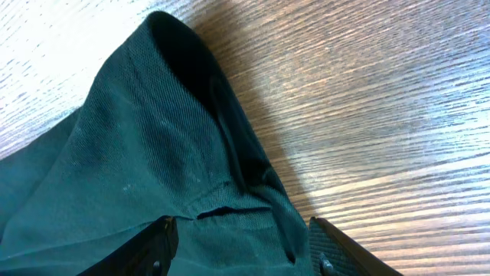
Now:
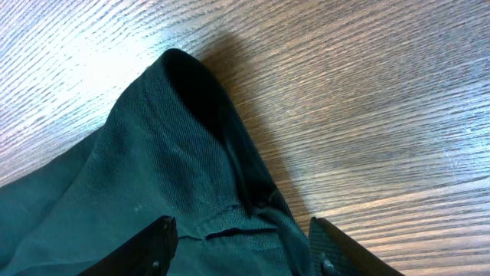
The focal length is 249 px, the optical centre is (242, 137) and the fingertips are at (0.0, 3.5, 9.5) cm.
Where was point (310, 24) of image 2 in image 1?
out of view
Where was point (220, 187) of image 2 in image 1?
[212, 163]
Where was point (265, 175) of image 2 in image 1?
[259, 152]
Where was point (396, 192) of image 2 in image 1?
[395, 170]
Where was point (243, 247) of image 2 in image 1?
[236, 226]
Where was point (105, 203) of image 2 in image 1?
[91, 182]
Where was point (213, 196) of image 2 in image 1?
[205, 173]
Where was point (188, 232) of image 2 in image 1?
[179, 212]
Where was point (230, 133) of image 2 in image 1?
[222, 107]
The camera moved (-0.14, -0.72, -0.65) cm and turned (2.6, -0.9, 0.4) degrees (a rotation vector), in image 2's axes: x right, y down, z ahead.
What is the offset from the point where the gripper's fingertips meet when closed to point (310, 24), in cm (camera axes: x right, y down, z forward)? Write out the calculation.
Same point in image 1: out of view, so can't triangulate
Depth by eye: about 10.9 cm
Right of the camera = (x - centre x) * depth / focal length = (310 - 242) * 10.9 / 249 = 3.0 cm
Down from the camera = (y - centre y) * depth / focal length = (24 - 137) * 10.9 / 249 = -4.9 cm
Offset = (right, down, depth) - fingertips = (3.0, -4.9, 10.9) - (0.0, 3.5, 9.5) = (3.0, -8.4, 1.4) cm
If I closed now, would that point be between the fingertips? no
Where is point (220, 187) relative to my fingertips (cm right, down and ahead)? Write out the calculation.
Same point in image 1: (212, 163)
Lens distortion: small
Without the rotation = (212, 163) rotated by (-2.6, 0.9, -0.4) degrees = (216, 175)
Shift in y = 175 - 187 = -12 px
Pixels from centre = 175 - 137 = 38 px
Depth = (focal length * move down - pixels from centre * move ahead) / shift = (249 * (-0.72) - 38 * (-0.65)) / (-12) = (-179.28 - (-24.7)) / (-12) = -154.58 / (-12) = 12.9 cm
Right of the camera = (x - centre x) * depth / focal length = (220 - 242) * 12.9 / 249 = -1.1 cm
Down from the camera = (y - centre y) * depth / focal length = (187 - 137) * 12.9 / 249 = 2.6 cm
Offset = (right, down, depth) - fingertips = (-1.1, 2.6, 12.9) - (0.0, 3.5, 9.5) = (-1.1, -0.9, 3.4) cm
If I closed now, would that point be between the fingertips? no
